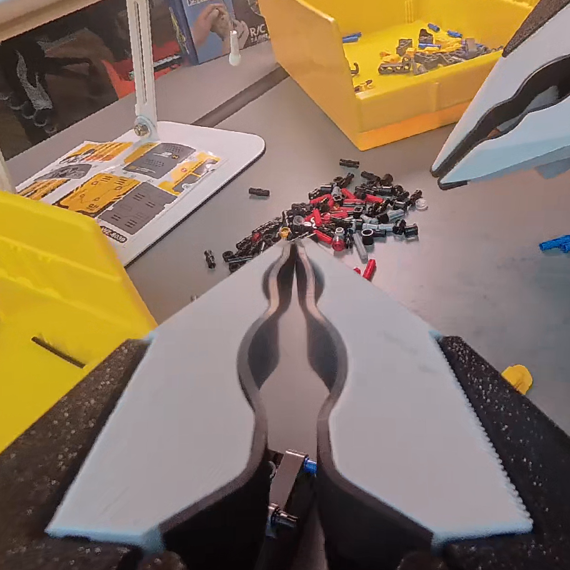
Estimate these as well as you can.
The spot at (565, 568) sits 2.3 in from the camera.
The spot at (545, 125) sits 9.1 in from the camera.
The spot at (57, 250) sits 9.0 in from the camera.
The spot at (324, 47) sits 14.8 in from the camera.
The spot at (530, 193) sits 12.9 in from the camera.
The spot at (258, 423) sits 3.1 in from the camera.
